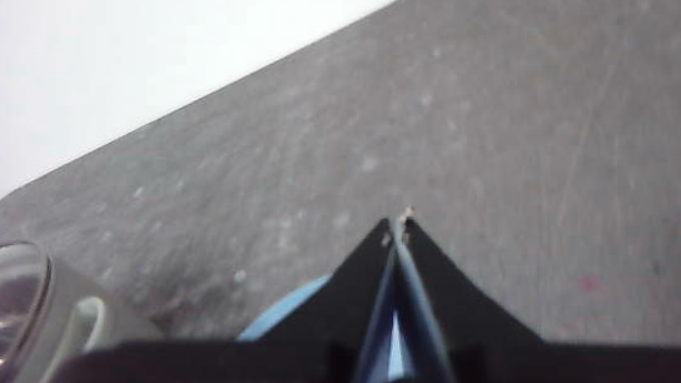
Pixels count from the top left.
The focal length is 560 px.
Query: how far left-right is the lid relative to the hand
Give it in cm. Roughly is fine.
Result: left 27cm
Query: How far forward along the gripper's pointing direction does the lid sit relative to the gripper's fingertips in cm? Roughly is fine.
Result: about 23cm
